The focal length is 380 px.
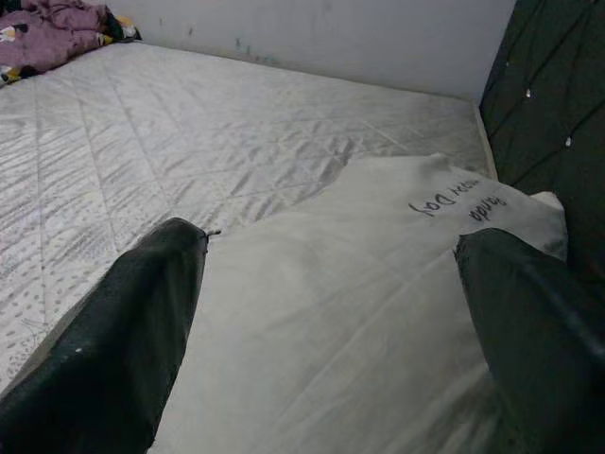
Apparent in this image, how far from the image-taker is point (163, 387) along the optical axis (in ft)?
0.24

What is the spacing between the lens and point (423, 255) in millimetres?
368

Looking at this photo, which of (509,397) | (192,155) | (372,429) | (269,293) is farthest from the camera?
(192,155)

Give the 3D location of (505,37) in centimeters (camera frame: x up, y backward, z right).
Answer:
(52.0, -107.6, 56.5)

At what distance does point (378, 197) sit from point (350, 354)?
0.702 feet

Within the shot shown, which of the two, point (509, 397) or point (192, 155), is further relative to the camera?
point (192, 155)

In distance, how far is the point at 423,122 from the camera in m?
1.06

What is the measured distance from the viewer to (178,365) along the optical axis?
8.3 centimetres

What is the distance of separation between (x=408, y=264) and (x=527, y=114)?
1.919 feet

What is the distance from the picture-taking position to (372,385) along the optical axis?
0.28 meters

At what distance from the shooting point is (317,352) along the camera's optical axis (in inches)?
11.31

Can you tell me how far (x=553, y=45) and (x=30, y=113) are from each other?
1125 millimetres

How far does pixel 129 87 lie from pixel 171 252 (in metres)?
1.17

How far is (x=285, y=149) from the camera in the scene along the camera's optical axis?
0.87 m

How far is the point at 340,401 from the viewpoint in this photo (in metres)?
0.27

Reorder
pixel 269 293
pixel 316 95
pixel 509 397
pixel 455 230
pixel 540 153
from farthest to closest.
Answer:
pixel 316 95 > pixel 540 153 > pixel 455 230 > pixel 269 293 > pixel 509 397

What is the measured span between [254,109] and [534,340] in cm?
103.5

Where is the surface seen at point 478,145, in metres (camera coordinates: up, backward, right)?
(0.197, -0.969, 0.442)

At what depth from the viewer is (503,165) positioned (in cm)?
82.8

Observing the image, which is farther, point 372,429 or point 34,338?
point 34,338

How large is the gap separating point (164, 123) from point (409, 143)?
595mm

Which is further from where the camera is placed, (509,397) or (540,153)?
(540,153)

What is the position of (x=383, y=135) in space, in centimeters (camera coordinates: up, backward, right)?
(22.2, -97.7, 20.3)
